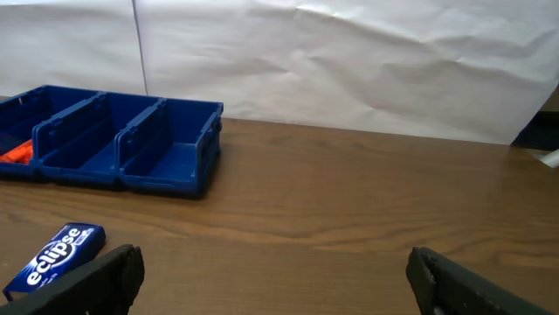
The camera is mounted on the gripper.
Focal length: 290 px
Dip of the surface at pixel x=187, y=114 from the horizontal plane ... 87°
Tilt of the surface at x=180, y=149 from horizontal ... 2°
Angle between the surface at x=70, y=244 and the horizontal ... 6°
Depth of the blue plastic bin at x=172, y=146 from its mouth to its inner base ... 0.081 m
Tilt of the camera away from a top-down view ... 60°
